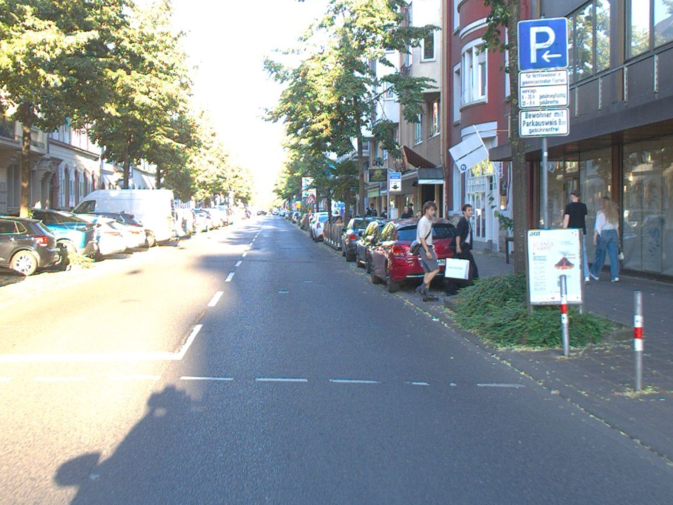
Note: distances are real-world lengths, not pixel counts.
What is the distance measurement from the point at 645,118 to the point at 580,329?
593 centimetres

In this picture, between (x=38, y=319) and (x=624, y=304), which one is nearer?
(x=38, y=319)

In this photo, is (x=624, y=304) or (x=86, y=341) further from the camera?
(x=624, y=304)

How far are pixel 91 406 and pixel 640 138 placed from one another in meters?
14.6

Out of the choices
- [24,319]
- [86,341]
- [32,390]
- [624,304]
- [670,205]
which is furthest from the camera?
[670,205]

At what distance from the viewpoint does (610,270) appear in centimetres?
1847

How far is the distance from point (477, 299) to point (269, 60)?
944 inches

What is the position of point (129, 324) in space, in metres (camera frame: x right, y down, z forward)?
(-2.94, 0.98, 12.48)

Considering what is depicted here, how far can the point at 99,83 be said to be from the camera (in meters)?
26.5

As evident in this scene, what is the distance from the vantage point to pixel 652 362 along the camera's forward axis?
30.8 ft

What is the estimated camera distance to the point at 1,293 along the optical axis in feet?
58.2

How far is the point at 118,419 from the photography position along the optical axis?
675 cm

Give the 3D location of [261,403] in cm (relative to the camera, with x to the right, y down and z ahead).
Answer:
(-63, 120, 740)

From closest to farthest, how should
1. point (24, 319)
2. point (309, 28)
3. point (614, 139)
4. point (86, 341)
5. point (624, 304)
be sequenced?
point (86, 341) < point (24, 319) < point (624, 304) < point (614, 139) < point (309, 28)

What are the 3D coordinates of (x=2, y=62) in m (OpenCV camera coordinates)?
(-6.01, -3.25, 15.54)

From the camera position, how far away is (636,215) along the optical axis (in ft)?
63.1

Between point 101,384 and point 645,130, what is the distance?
12319mm

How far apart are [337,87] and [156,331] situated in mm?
24628

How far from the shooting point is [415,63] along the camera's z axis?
39914 mm

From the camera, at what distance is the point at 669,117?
47.4 ft

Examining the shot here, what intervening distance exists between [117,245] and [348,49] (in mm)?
12501

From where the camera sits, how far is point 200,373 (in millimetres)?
8776
